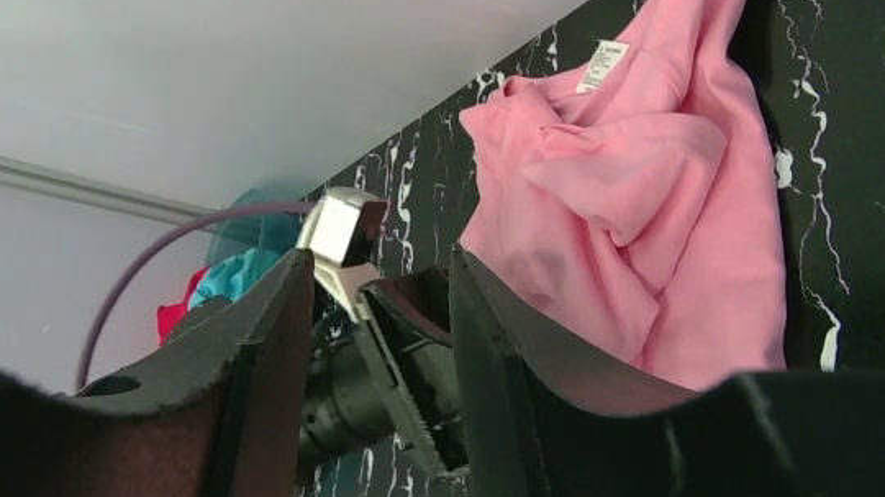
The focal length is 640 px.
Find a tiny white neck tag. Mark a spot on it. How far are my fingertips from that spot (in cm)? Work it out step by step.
Where the fingertips would meet: at (379, 266), depth ≈ 14.9 cm
Tiny white neck tag: at (607, 56), depth ≈ 44.7 cm
Ahead = object depth - fingertip depth = 44.7 - 14.9 = 29.8 cm
Right of the fingertips ≈ 15.6 cm
Down from the fingertips ≈ -10.7 cm
Distance = √(ahead² + right² + down²) = √(29.8² + 15.6² + (-10.7)²) = 35.3 cm
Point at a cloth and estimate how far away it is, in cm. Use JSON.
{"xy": [626, 217], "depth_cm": 36.0}
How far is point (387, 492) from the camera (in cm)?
54.7
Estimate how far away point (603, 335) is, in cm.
36.5
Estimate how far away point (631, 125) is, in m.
0.375
